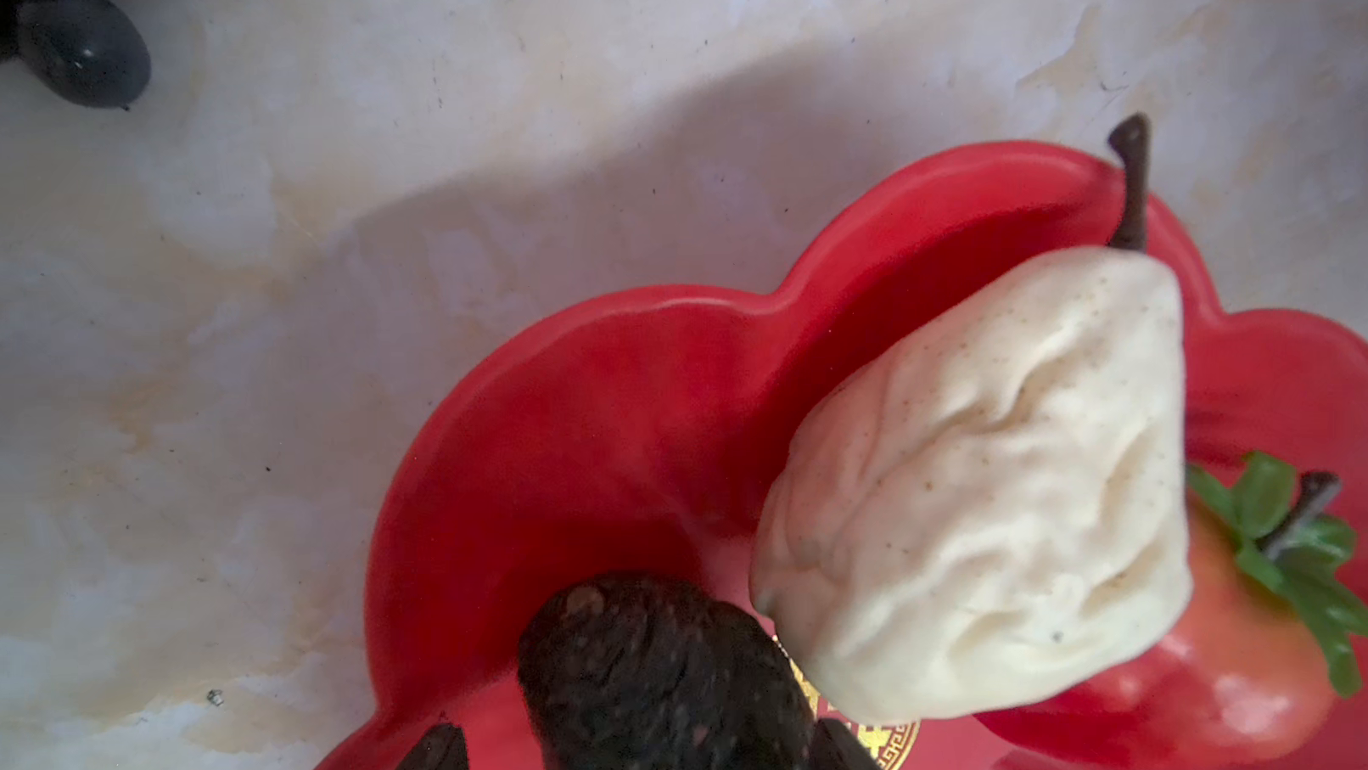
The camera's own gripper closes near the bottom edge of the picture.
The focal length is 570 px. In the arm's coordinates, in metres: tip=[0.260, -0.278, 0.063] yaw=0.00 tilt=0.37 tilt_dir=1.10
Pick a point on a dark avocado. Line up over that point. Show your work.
Dark avocado: pixel (663, 697)
Going straight down, the gripper lands at: (628, 759)
Error right in the image ≈ 0.006 m
Error up in the image ≈ 0.008 m
Image right, in the arm's axes = (cos(yaw), sin(yaw)) = (cos(0.00), sin(0.00)) = (1.000, 0.000)
Image up, in the arm's axes = (-sin(yaw), cos(yaw)) = (0.000, 1.000)
Move = error right × image right + error up × image up = 0.006 × (1.000, 0.000) + 0.008 × (0.000, 1.000) = (0.006, 0.008) m
Goal = tip + move = (0.260, -0.278) + (0.006, 0.008) = (0.266, -0.270) m
Distance to move = √(0.006² + 0.008²) = 0.010 m
Already lined up (within 0.02 m)? 0.010 < 0.02, so yes
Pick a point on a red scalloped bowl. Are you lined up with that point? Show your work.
Red scalloped bowl: pixel (601, 452)
Going straight down, the gripper lands at: (628, 759)
Error right in the image ≈ -0.002 m
Error up in the image ≈ 0.045 m
Image right, in the arm's axes = (cos(yaw), sin(yaw)) = (cos(0.00), sin(0.00)) = (1.000, 0.000)
Image up, in the arm's axes = (-sin(yaw), cos(yaw)) = (0.000, 1.000)
Move = error right × image right + error up × image up = -0.002 × (1.000, 0.000) + 0.045 × (0.000, 1.000) = (-0.002, 0.045) m
Goal = tip + move = (0.260, -0.278) + (-0.002, 0.045) = (0.258, -0.233) m
Distance to move = √((-0.002)² + 0.045²) = 0.045 m
Lined up (within 0.02 m)? 0.045 ≥ 0.02, so no
